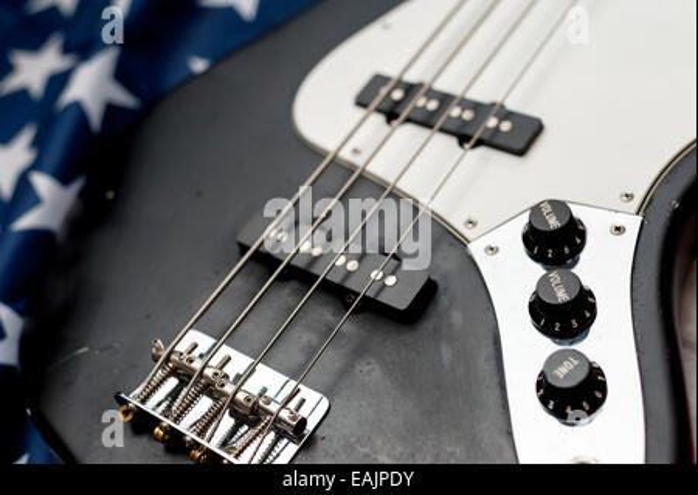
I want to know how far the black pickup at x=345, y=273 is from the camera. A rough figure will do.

52 cm

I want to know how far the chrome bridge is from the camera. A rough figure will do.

50 cm

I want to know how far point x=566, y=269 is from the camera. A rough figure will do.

50 cm

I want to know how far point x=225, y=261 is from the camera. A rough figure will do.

55 cm

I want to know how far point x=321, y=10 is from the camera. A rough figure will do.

66 cm

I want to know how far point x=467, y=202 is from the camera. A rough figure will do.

54 cm

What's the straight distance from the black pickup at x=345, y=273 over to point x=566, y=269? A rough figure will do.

10 cm

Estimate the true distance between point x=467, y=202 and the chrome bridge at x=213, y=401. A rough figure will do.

15 cm

